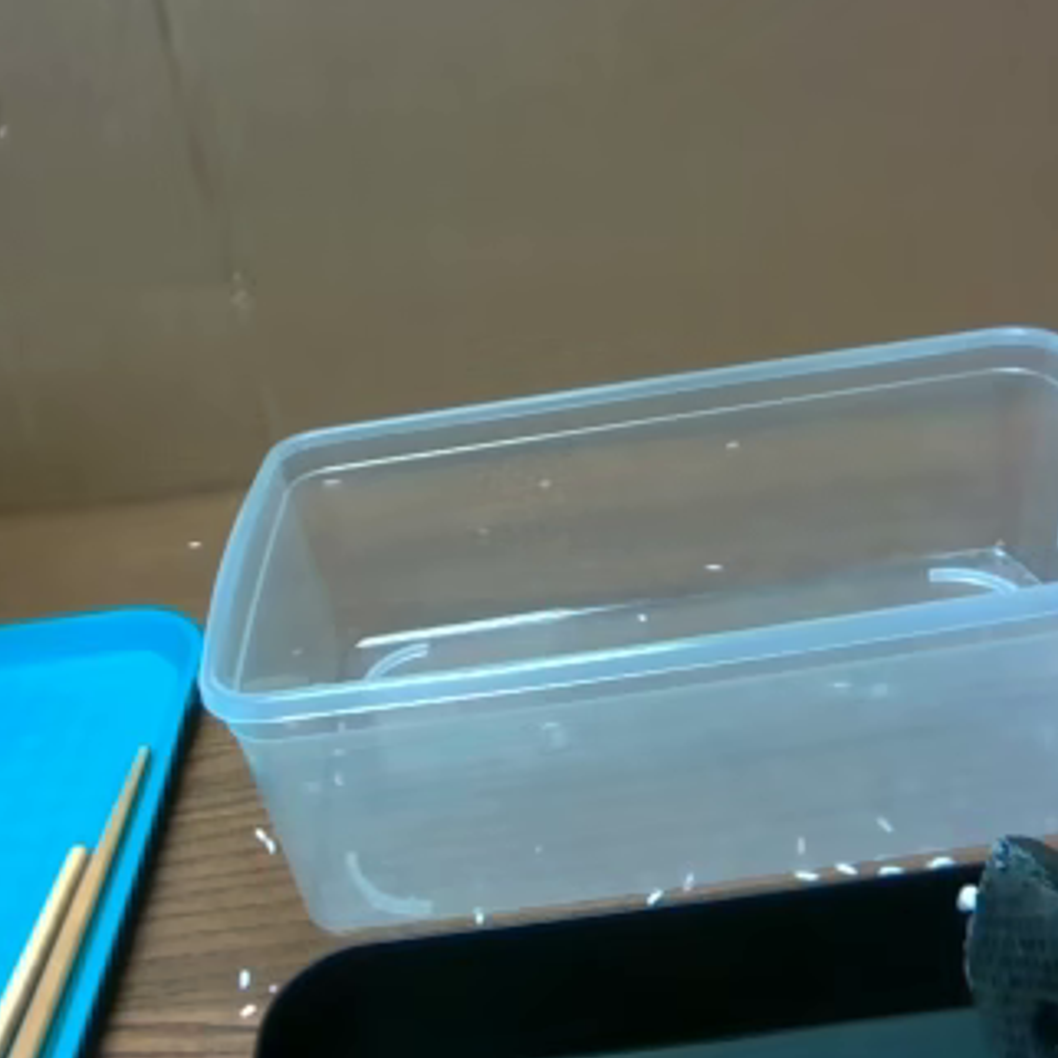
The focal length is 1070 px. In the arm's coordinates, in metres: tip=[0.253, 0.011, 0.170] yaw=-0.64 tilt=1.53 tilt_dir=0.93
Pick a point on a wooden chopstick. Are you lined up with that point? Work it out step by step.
Wooden chopstick: at (54, 977)
Going straight down, the gripper lands: below the picture
Gap right in the picture ≈ -0.150 m
Gap up in the picture ≈ 0.151 m
Picture right, in the arm's axes = (cos(yaw), sin(yaw)) = (cos(-0.64), sin(-0.64)) = (0.802, -0.597)
Picture up, in the arm's axes = (-sin(yaw), cos(yaw)) = (0.597, 0.802)
Move = gap right * picture right + gap up * picture up = -0.150 * (0.802, -0.597) + 0.151 * (0.597, 0.802) = (-0.030, 0.211) m
Goal = tip + move = (0.253, 0.011) + (-0.030, 0.211) = (0.223, 0.222) m
Distance to move = sqrt((-0.030)^2 + 0.211^2) = 0.213 m
Lined up (within 0.02 m)? 0.213 >= 0.02, so no
